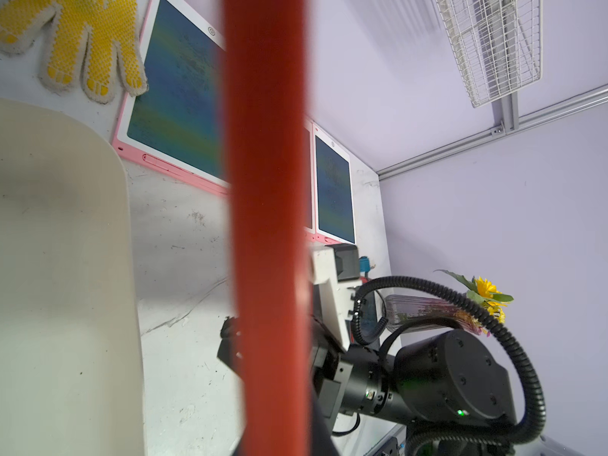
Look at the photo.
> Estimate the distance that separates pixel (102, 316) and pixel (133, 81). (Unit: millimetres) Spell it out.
Two hundred fifty-six millimetres
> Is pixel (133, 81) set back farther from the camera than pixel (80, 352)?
Yes
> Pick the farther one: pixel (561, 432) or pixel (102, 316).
Pixel (561, 432)
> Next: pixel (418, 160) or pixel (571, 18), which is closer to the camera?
Pixel (571, 18)
